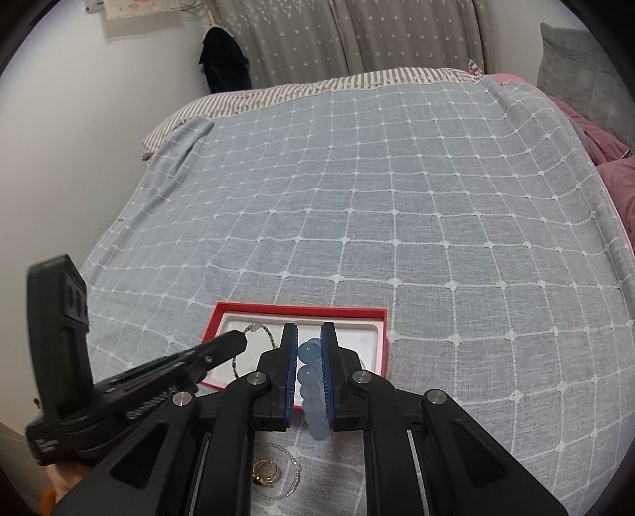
I'd like to know the distance between the grey checked bedspread @ (397, 199) and the red box @ (296, 314).
310 millimeters
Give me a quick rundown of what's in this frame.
A black two-jaw gripper holds a strand of pale blue beads over a shallow red-edged box with a white inside, on a bed with a grey checked cover. Another bracelet sits in the box, and some gold and silver-toned jewelry lies on the cover nearby. Patterned curtains, a white wall and a grey cushion are in the background.
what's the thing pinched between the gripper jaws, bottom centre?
a strand of pale blue beads
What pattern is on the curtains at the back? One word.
Dots
how far away is the grey checked bedspread @ (397, 199) from the camera in this shot
433 millimeters
The red box @ (296, 314) vs the surface at (135, 147): is the first one farther from the camera? Reply YES or NO.
NO
